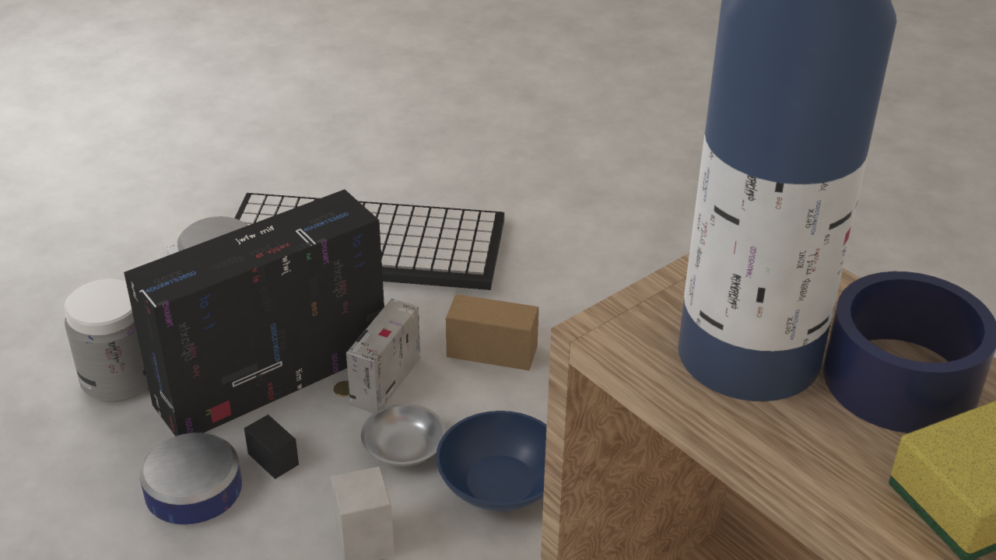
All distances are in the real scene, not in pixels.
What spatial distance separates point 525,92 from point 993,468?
3.646ft

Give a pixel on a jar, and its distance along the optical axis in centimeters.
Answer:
(105, 341), 118.6 centimeters

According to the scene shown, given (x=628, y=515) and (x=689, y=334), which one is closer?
(x=689, y=334)

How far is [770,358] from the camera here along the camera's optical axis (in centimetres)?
74.6

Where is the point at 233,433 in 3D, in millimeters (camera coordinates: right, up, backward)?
(-246, -143, -1206)

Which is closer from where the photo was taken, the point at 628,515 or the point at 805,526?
the point at 805,526

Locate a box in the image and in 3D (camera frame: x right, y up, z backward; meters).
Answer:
(256,311), at (-0.218, -0.028, -1.166)

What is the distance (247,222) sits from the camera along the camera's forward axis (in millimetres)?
1442

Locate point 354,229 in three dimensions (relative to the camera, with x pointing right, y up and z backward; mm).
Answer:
(-132, 46, -1187)

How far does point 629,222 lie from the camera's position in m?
1.48

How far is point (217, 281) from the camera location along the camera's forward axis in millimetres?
1124

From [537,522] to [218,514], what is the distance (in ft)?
0.91

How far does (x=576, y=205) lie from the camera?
150.3 cm

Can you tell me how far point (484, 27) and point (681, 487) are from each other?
1005 millimetres

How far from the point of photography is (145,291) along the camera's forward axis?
1112 millimetres

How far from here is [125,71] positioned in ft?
5.71

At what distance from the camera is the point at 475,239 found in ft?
4.68

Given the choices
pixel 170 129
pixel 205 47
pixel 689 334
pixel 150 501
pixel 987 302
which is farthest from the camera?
pixel 205 47

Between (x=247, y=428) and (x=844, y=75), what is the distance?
70.0 centimetres
